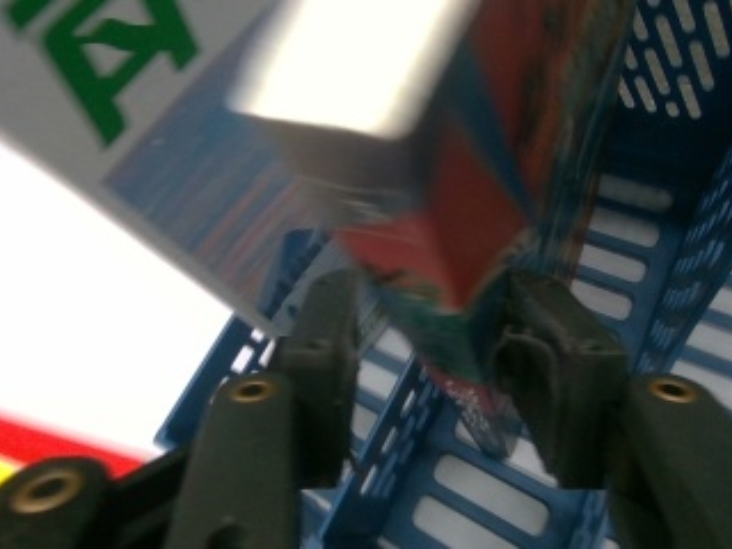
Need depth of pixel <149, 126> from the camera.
13.3 cm

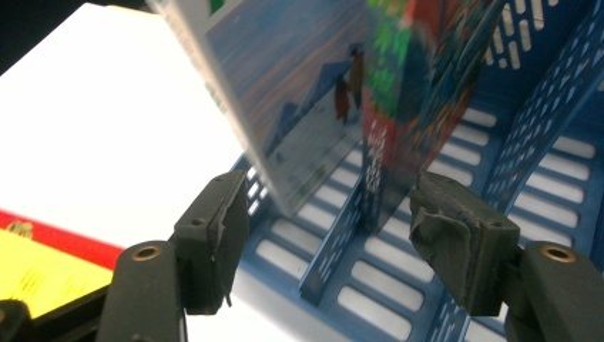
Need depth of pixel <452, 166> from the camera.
28.6 cm

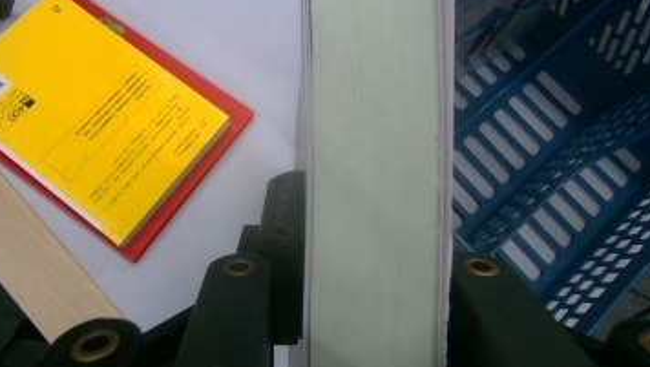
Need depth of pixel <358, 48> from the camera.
6.7 cm

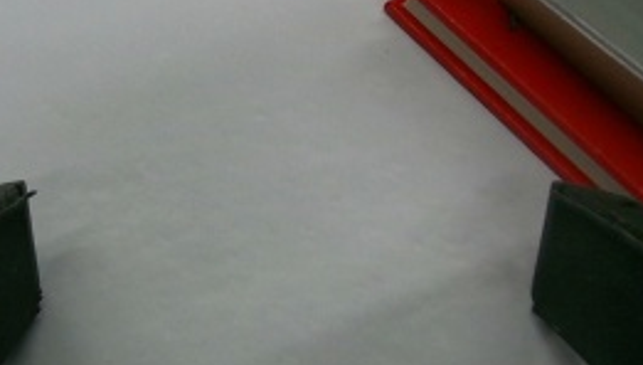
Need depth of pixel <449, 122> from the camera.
12.2 cm

